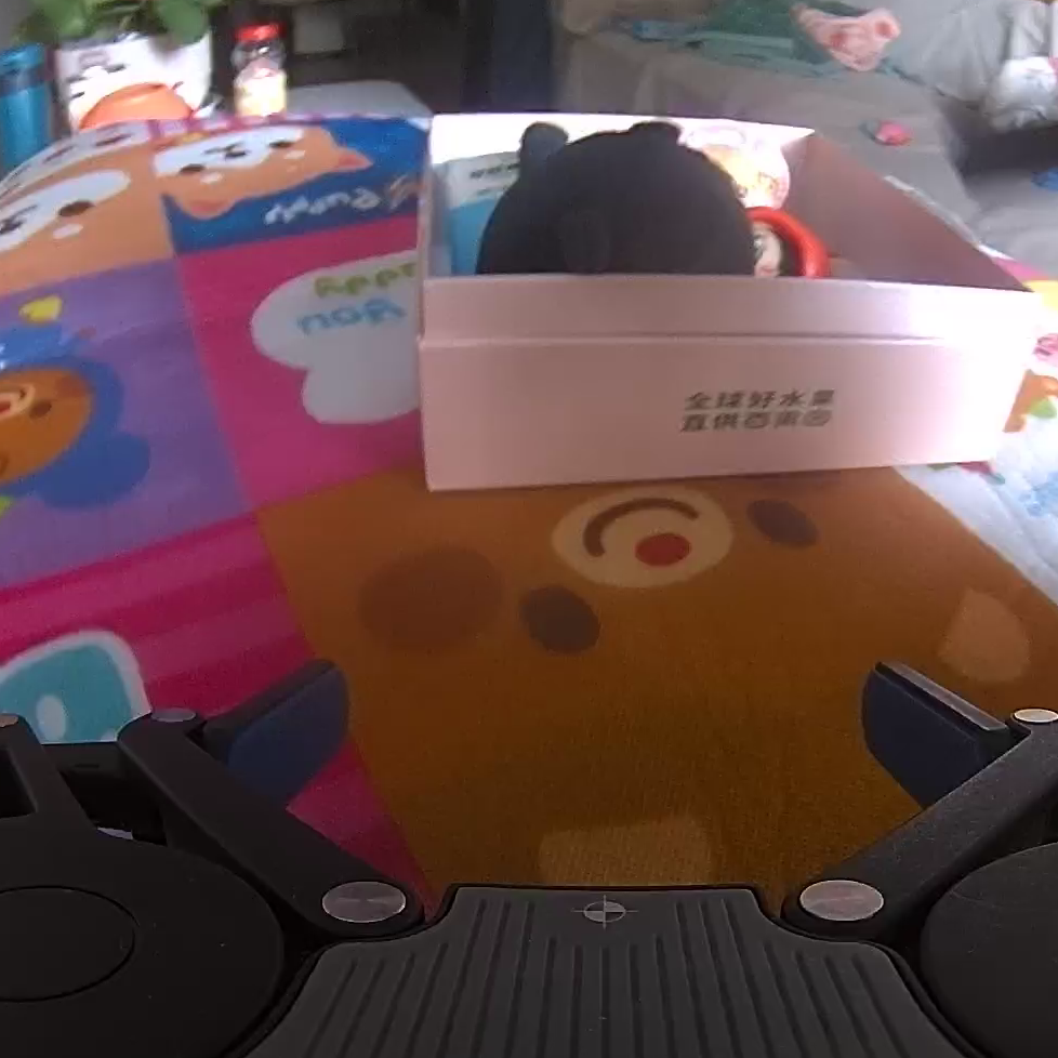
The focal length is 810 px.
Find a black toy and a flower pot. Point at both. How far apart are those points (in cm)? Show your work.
Black toy: at (607, 203), depth ≈ 21.0 cm
Flower pot: at (90, 66), depth ≈ 86.4 cm
Gap in the image plane ≈ 87.0 cm
Depth gap = 86.4 - 21.0 = 65.4 cm
Distance = √(gap in the image plane² + depth gap²) = √(87.0² + 65.4²) = 108.8 cm
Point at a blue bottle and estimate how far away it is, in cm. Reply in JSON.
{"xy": [17, 71], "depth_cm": 56.3}
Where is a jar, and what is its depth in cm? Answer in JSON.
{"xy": [259, 56], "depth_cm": 104.9}
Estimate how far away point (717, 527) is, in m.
0.234
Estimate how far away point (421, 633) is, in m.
0.195
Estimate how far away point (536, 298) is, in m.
0.206
